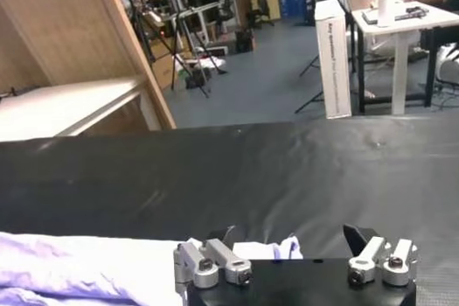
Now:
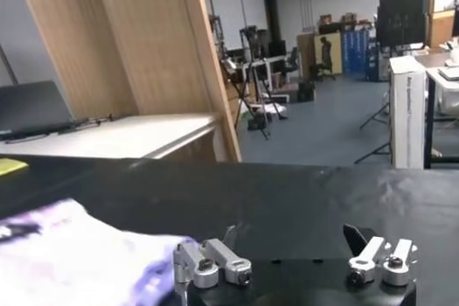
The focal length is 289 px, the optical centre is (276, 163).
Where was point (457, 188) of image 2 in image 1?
[356, 134]
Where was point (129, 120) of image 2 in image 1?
[38, 92]
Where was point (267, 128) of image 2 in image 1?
[207, 85]
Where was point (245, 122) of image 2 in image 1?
[182, 81]
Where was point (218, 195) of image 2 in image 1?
[136, 167]
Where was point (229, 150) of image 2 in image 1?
[160, 116]
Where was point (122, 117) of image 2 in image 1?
[29, 90]
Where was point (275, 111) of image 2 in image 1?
[213, 65]
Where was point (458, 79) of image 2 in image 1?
[376, 22]
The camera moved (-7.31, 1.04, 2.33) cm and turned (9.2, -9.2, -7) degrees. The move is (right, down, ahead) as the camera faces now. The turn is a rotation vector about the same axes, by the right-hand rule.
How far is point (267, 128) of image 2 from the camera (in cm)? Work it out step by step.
Same point in image 1: (207, 85)
Lens distortion: small
With the camera's turn undone = (207, 85) rotated by (-9.2, 9.2, 7) degrees = (263, 130)
Disparity in x = 263 - 267 = -4 px, too small to triangulate
Depth ≈ 393.9 cm
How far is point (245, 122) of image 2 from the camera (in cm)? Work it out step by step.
Same point in image 1: (182, 81)
Lens distortion: small
With the camera's turn undone = (182, 81) rotated by (-9.2, 9.2, 7) degrees = (240, 124)
Disparity in x = 240 - 245 = -5 px, too small to triangulate
Depth ≈ 438.5 cm
